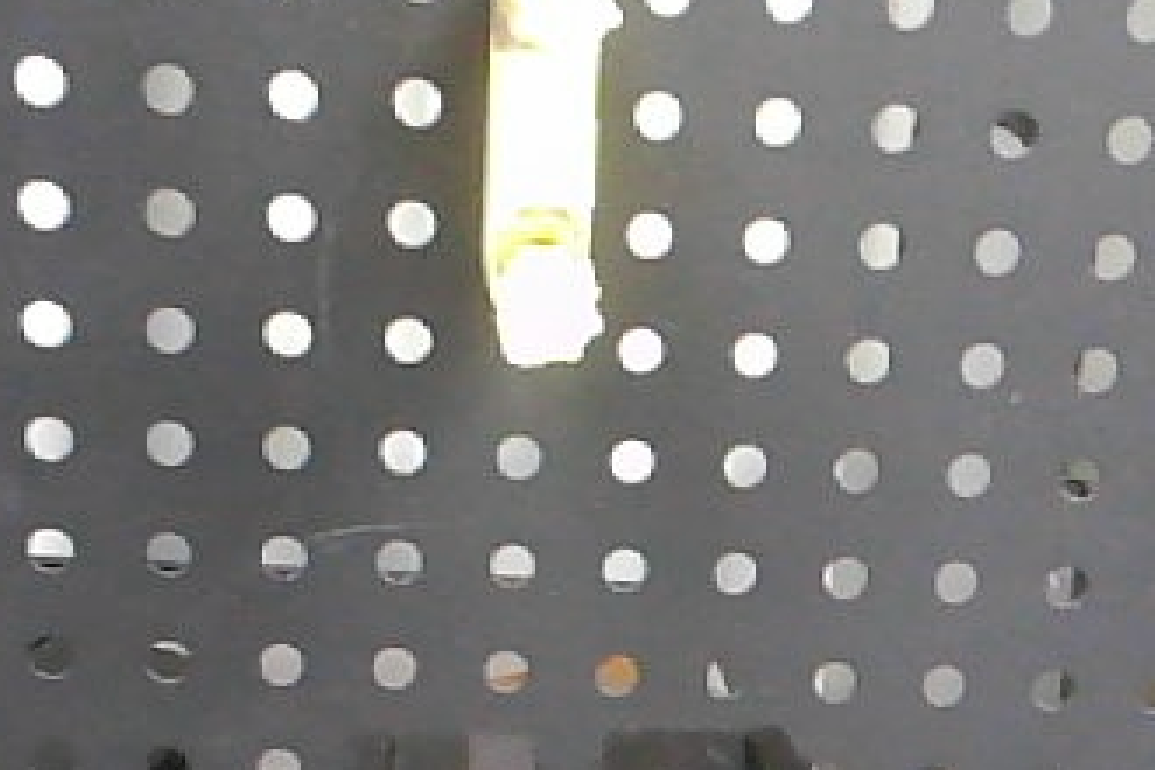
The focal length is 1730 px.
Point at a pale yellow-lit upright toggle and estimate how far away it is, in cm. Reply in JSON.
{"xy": [540, 141], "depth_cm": 21.0}
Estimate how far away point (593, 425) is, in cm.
23.9
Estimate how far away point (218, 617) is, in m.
0.24
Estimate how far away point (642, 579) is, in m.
0.24
